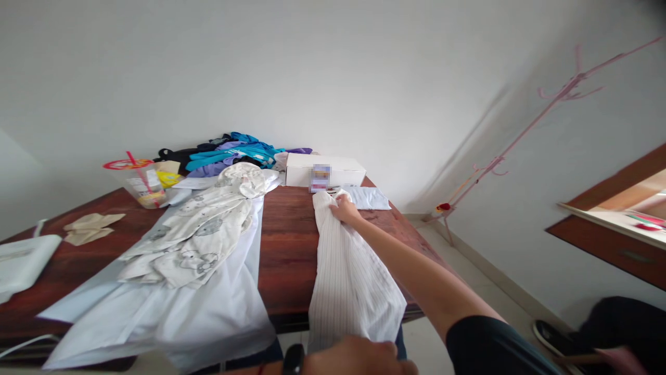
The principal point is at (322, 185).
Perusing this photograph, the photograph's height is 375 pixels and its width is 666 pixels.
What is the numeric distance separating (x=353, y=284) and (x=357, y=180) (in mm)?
518

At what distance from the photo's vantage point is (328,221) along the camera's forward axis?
0.471 metres

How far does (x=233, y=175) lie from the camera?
2.051 ft

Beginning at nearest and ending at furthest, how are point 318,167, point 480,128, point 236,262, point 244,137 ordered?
1. point 236,262
2. point 318,167
3. point 244,137
4. point 480,128

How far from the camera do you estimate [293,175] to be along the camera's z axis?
66.5cm

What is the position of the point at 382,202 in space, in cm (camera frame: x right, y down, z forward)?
(23.1, 8.9, 62.3)

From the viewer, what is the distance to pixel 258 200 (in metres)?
0.539

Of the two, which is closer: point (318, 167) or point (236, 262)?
point (236, 262)

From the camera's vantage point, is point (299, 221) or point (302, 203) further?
point (302, 203)

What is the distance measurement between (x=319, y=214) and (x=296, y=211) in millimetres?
87

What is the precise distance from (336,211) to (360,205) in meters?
0.149

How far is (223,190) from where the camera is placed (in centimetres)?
54.1

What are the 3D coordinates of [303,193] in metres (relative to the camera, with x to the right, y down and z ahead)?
(-0.078, 0.047, 0.665)

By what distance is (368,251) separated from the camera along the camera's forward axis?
16.09 inches

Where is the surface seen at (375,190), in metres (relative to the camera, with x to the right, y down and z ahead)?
(0.222, 0.030, 0.668)

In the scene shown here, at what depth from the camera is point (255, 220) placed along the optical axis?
0.466 m

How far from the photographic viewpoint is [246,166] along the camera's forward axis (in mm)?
676

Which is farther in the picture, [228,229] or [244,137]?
[244,137]

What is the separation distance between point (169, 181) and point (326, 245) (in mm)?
633

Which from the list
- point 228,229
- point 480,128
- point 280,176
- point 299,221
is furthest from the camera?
point 480,128

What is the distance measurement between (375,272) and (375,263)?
23 millimetres

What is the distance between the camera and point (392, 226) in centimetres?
53.6

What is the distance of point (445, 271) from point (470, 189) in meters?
1.311
